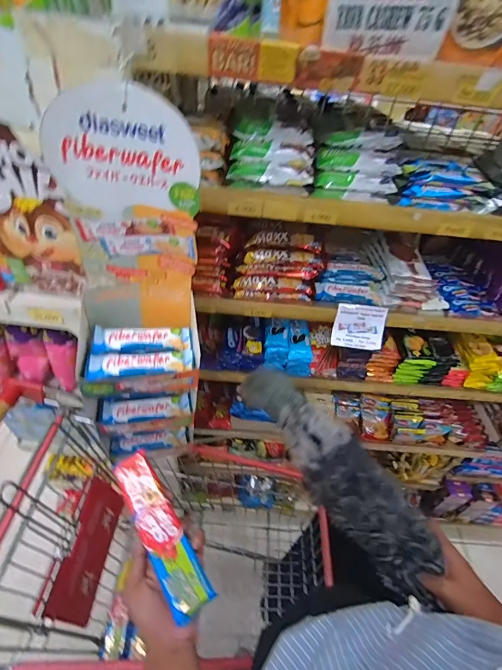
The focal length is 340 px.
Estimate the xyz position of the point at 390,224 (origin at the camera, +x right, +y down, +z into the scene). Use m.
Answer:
(0.216, -0.172, 0.526)

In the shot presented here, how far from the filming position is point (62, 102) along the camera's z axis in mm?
323

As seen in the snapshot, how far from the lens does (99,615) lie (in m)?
0.75

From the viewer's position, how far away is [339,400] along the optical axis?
1.01 m

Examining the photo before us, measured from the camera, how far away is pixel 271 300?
0.65m

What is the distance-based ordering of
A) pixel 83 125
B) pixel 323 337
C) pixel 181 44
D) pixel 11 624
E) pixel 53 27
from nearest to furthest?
pixel 53 27 → pixel 83 125 → pixel 181 44 → pixel 11 624 → pixel 323 337

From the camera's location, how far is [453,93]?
412 millimetres

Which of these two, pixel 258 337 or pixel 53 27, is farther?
pixel 258 337

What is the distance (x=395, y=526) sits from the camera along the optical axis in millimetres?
482

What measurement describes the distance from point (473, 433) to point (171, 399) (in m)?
0.89

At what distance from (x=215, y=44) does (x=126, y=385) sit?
1.363ft

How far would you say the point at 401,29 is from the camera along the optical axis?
1.185 feet

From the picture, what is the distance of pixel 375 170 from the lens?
1.629 feet

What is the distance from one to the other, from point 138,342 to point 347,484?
1.206 ft

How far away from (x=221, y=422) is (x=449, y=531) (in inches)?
44.28

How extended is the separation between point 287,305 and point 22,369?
0.55 meters

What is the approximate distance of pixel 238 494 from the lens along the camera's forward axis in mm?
1287

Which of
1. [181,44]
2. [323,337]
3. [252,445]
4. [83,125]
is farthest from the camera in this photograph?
[252,445]

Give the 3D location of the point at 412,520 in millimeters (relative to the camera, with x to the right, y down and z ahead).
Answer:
(233, 267, 494)

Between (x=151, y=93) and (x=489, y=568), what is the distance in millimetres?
1937

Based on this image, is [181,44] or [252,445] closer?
[181,44]

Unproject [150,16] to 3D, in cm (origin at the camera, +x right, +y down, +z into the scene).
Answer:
(-11.3, -35.7, 37.5)
